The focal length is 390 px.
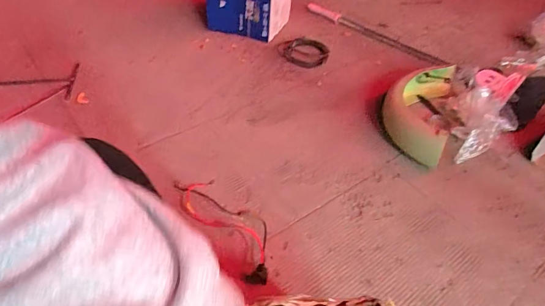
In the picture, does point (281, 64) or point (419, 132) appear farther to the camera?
point (281, 64)

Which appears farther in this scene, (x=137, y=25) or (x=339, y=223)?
(x=137, y=25)

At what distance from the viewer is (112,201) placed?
243 mm

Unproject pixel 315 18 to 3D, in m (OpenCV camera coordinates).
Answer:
(0.164, -0.521, 1.501)

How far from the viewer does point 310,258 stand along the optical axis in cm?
79.1

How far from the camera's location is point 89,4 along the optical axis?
1464 mm

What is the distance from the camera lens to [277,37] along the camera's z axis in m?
1.431

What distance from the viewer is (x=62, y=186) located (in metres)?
0.222

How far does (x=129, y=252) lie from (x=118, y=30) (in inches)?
52.01

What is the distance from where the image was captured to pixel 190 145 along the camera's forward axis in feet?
3.351

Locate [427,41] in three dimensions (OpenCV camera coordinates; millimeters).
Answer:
(644, -465, 1618)

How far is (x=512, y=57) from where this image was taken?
1444 mm

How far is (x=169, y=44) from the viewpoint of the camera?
1.336 m

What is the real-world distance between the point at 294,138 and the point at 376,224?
316 millimetres

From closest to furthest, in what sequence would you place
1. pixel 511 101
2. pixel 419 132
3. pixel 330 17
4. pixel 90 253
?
pixel 90 253 → pixel 419 132 → pixel 511 101 → pixel 330 17

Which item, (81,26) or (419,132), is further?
(81,26)

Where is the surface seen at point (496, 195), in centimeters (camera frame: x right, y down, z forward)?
(54.8, 10.4, 95.0)

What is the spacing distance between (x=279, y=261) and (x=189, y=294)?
559 millimetres

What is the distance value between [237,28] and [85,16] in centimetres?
57.6

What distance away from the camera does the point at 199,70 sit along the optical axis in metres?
1.279

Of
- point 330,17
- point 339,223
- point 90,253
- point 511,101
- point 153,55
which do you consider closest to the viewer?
point 90,253

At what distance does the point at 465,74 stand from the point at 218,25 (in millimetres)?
843

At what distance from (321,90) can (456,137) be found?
1.321 ft
